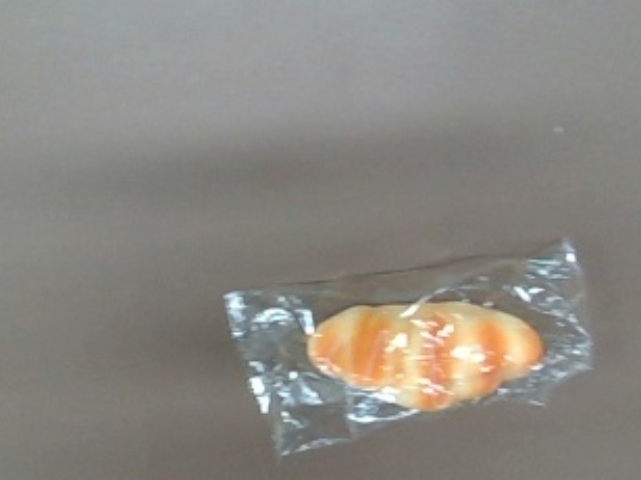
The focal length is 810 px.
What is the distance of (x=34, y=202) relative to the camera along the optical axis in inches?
17.90

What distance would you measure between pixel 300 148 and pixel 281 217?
4.0 centimetres

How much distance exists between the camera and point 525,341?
453mm

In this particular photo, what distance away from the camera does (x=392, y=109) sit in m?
0.447

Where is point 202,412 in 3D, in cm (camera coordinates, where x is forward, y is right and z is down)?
(48.7, -7.2, 10.6)

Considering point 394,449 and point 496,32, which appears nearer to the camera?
point 496,32

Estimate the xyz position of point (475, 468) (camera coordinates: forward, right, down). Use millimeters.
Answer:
(500, 97, 144)

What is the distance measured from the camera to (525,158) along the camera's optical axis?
1.494 ft

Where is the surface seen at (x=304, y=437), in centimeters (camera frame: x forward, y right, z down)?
(47.8, -1.0, 11.9)

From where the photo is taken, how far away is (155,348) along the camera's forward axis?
477 mm

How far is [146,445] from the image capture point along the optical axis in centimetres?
49.2

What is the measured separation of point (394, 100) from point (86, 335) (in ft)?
0.736

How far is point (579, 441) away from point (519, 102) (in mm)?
212

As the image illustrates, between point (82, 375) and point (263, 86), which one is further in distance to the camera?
point (82, 375)

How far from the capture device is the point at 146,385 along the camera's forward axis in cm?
48.2

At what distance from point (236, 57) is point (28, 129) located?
0.122 meters

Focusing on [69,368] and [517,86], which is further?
[69,368]

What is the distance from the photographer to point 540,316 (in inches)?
18.19

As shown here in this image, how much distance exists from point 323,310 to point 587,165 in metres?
0.168

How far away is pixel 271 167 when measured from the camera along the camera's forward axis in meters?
0.453

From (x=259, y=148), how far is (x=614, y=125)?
0.195 meters
